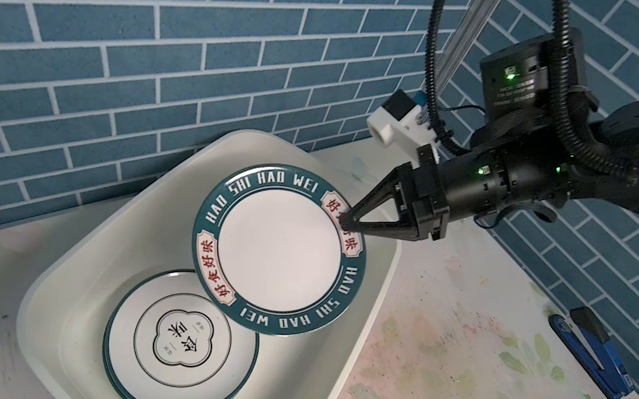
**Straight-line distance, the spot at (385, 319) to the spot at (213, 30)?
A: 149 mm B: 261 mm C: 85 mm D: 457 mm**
D: 457 mm

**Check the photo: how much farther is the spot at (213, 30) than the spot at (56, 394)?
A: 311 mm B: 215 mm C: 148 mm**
B: 215 mm

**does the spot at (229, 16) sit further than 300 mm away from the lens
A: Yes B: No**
A: Yes

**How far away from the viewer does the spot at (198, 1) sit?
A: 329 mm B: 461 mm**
B: 461 mm

